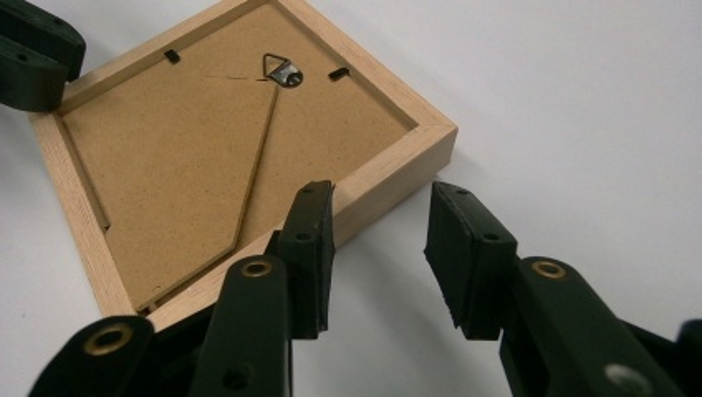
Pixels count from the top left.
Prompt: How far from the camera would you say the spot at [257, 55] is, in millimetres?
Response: 145 millimetres

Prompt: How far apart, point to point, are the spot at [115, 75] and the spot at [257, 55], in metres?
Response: 0.056 metres

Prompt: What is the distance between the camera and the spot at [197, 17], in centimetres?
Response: 15.5 centimetres

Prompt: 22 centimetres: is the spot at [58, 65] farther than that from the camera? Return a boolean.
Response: False

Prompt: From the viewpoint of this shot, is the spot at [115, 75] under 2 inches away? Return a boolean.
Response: False

